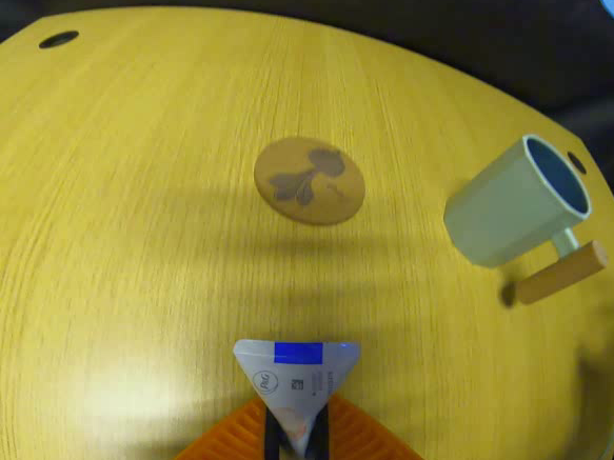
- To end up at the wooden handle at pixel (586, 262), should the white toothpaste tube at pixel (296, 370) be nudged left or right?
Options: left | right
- right
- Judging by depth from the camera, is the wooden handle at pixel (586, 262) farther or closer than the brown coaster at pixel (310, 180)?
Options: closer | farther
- closer
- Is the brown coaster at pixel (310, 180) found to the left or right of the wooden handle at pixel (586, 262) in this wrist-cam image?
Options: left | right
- left
